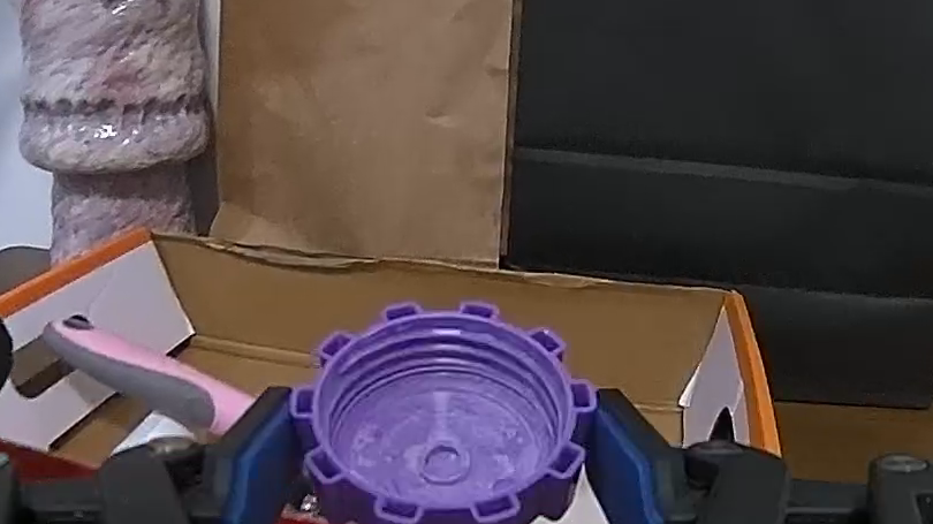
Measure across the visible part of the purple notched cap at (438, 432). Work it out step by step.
True size ≈ 4.6 cm
Edges: (298, 435), (587, 430)
Apparent size = √((587 - 298)² + (435 - 430)²) = 289 px
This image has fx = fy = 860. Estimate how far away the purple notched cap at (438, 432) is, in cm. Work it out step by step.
Depth = focal length · true size / apparent size = 860 · 4.6 / 289 = 13.7 cm
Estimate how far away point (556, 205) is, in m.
0.45
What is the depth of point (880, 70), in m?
0.39
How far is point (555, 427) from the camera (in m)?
0.14
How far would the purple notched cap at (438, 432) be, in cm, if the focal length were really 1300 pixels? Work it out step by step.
Depth = focal length · true size / apparent size = 1300 · 4.6 / 289 = 20.7 cm
